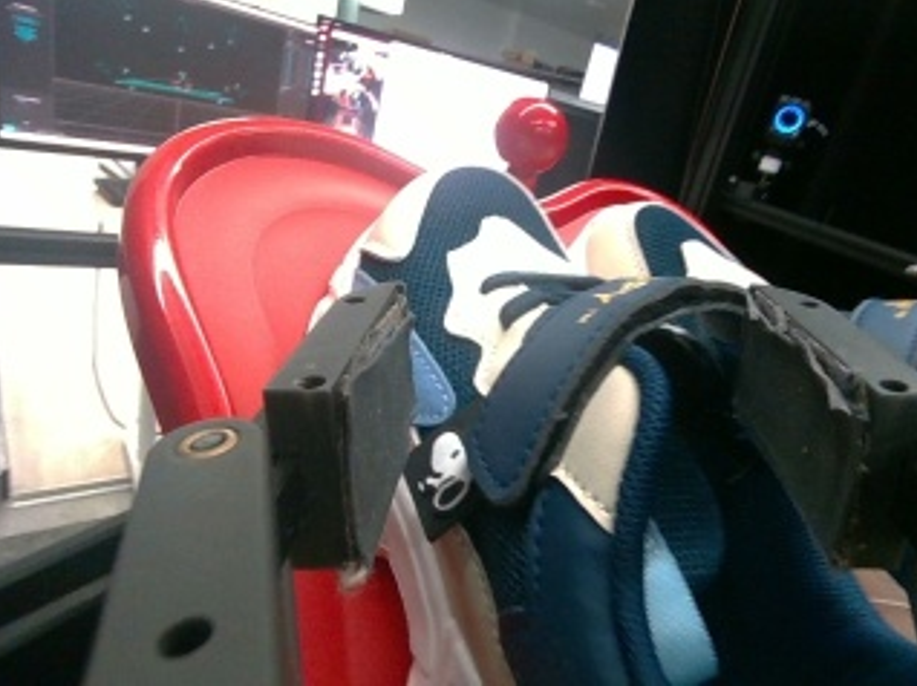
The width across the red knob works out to 1.1 in.
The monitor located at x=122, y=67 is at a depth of 47.8 in.
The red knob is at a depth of 10.2 in.
